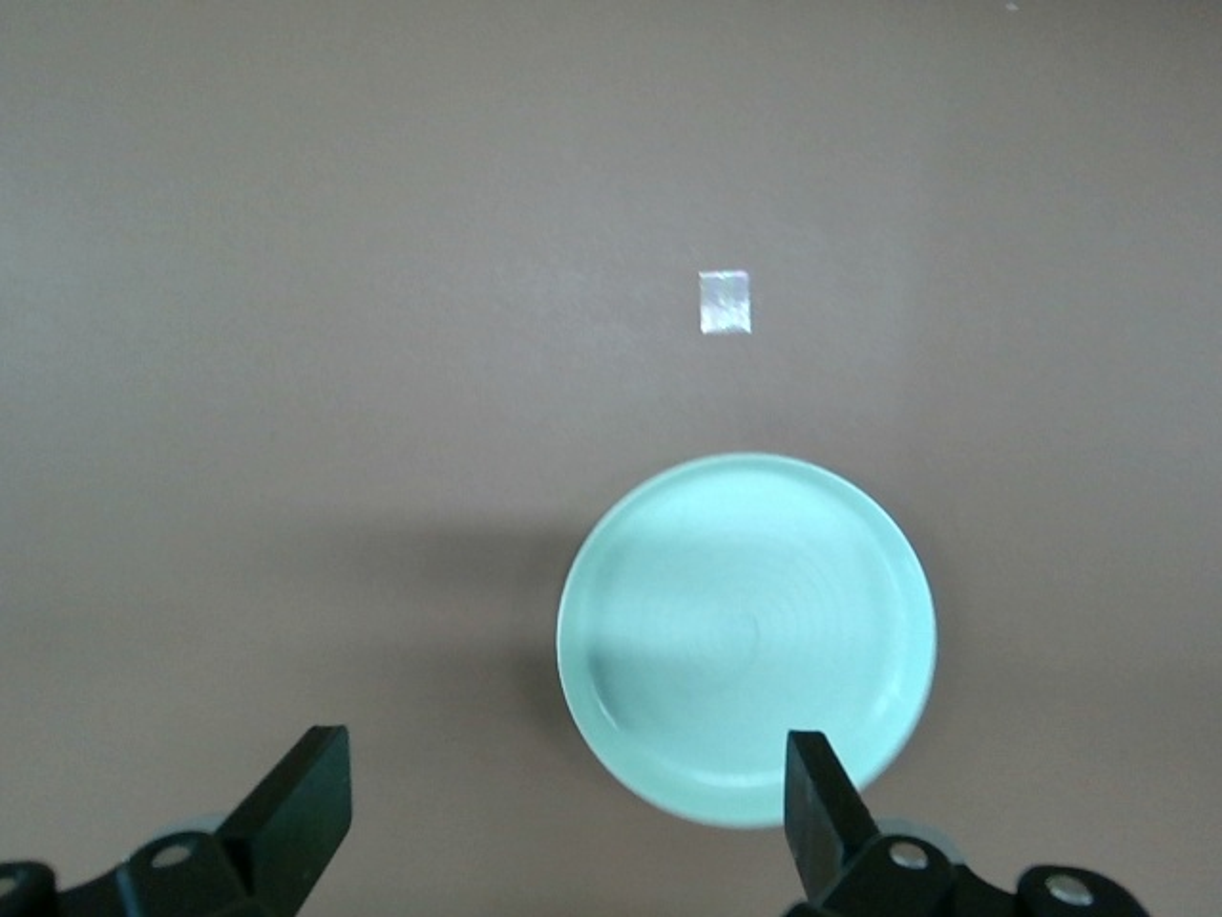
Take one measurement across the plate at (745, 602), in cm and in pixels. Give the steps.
True span ≈ 18.4 cm
Edge pixels: (573, 713), (917, 561)
Span in the image = √((917 - 573)² + (713 - 561)²) = 376 px
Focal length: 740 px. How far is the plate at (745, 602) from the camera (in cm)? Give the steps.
Depth = focal length · true span / span in the image = 740 · 18.4 / 376 = 36.2 cm
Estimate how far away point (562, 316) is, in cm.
36.5
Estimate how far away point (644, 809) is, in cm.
38.2
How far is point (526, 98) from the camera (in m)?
0.358
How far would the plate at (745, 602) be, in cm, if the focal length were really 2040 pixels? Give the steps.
Depth = focal length · true span / span in the image = 2040 · 18.4 / 376 = 99.8 cm
